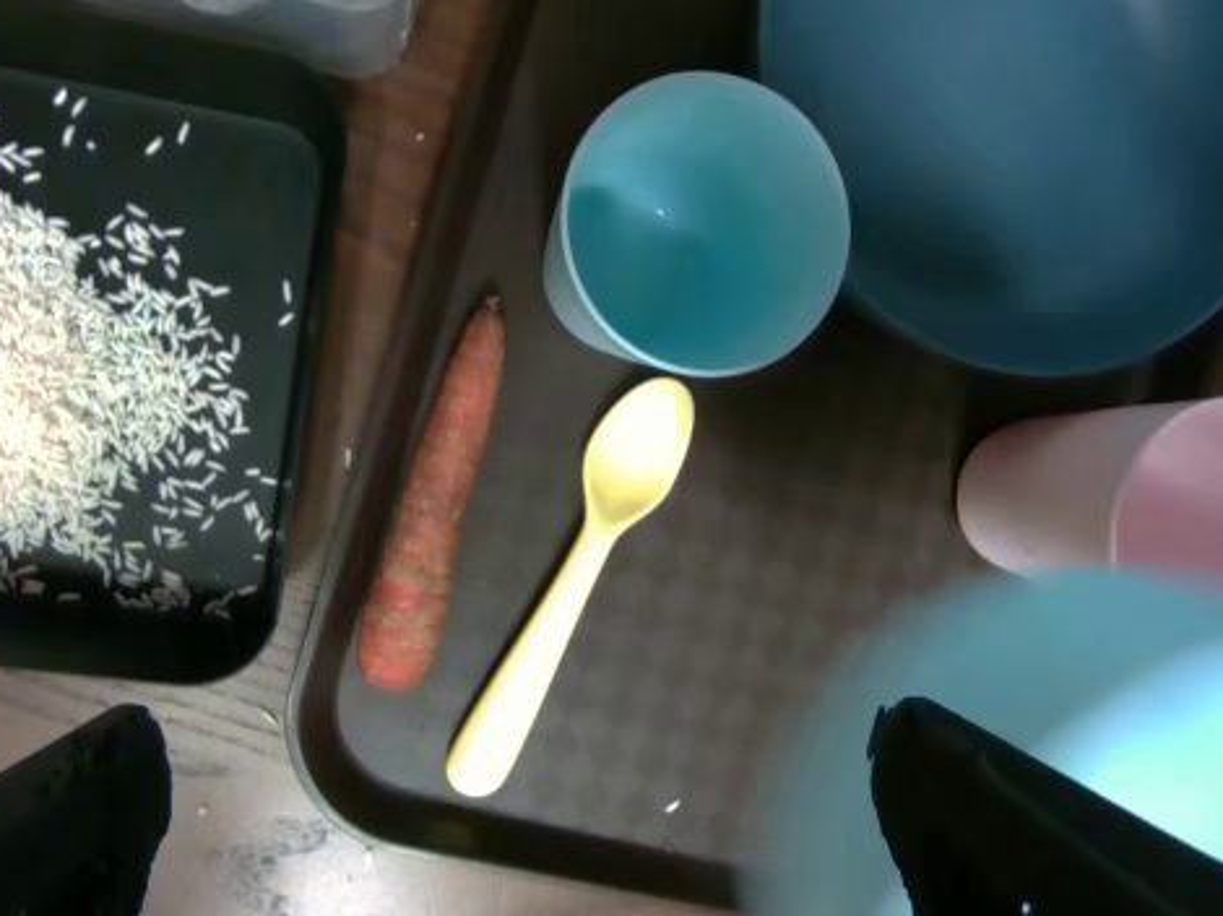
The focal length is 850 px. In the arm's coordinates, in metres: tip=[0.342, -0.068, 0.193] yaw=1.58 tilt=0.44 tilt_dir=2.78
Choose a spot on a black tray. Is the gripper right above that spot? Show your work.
Black tray: at (1, 45)
Where the gripper would land: (413, 529)
Offset right in the image ≈ -0.127 m
Offset up in the image ≈ 0.148 m
Image right, in the arm's axes = (cos(yaw), sin(yaw)) = (cos(1.58), sin(1.58)) = (-0.009, 1.000)
Image up, in the arm's axes = (-sin(yaw), cos(yaw)) = (-1.000, -0.009)
Move = offset right × image right + offset up × image up = -0.127 × (-0.009, 1.000) + 0.148 × (-1.000, -0.009) = (-0.147, -0.128) m
Goal = tip + move = (0.342, -0.068) + (-0.147, -0.128) = (0.195, -0.196) m
Length of the move = √((-0.147)² + (-0.128)²) = 0.195 m
Lined up (within 0.02 m)? 0.195 ≥ 0.02, so no
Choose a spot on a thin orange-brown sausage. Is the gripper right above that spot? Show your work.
Thin orange-brown sausage: at (407, 612)
Where the gripper would land: (413, 529)
Offset right in the image ≈ -0.001 m
Offset up in the image ≈ -0.026 m
Image right, in the arm's axes = (cos(yaw), sin(yaw)) = (cos(1.58), sin(1.58)) = (-0.009, 1.000)
Image up, in the arm's axes = (-sin(yaw), cos(yaw)) = (-1.000, -0.009)
Move = offset right × image right + offset up × image up = -0.001 × (-0.009, 1.000) + (-0.026) × (-1.000, -0.009) = (0.026, -0.001) m
Goal = tip + move = (0.342, -0.068) + (0.026, -0.001) = (0.368, -0.069) m
Length of the move = √(0.026² + (-0.001)²) = 0.026 m
Lined up (within 0.02 m)? 0.026 ≥ 0.02, so no
